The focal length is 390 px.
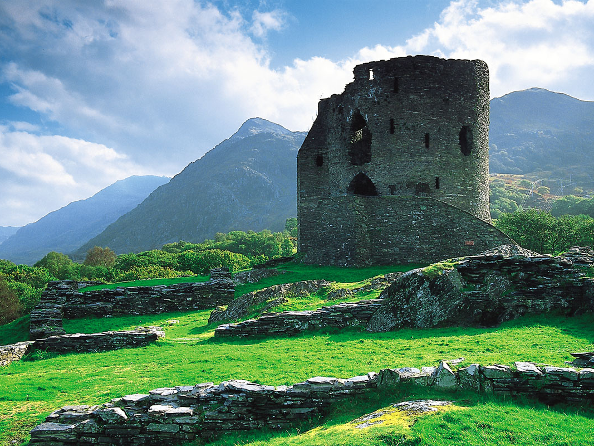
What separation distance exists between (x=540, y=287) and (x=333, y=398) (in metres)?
9.79

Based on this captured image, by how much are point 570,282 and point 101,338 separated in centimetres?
1822

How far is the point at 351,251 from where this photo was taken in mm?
27130

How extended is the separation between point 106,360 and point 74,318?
1027 centimetres

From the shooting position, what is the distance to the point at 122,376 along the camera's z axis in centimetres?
1202

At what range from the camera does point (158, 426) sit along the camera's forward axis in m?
7.98

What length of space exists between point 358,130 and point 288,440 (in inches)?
1237

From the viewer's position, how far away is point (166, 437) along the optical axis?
798 cm

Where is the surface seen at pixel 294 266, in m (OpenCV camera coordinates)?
(-0.16, 3.42, 31.23)

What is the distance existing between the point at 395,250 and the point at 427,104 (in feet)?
40.7

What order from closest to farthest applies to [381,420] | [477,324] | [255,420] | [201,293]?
[381,420], [255,420], [477,324], [201,293]

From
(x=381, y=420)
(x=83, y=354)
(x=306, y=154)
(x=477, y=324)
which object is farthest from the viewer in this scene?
(x=306, y=154)

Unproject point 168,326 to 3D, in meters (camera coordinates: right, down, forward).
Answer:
(-6.60, 5.31, 20.35)

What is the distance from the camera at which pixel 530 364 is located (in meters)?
7.71

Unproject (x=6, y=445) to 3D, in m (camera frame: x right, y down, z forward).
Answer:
(-6.10, 4.67, 8.40)

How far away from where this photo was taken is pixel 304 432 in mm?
7538

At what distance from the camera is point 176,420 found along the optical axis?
801 centimetres

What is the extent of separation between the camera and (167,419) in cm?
801

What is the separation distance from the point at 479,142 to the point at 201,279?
2478 cm

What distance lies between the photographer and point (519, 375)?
7505mm

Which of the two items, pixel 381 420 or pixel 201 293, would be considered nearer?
pixel 381 420

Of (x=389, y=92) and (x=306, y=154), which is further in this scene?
(x=306, y=154)

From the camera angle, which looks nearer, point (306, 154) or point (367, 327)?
point (367, 327)
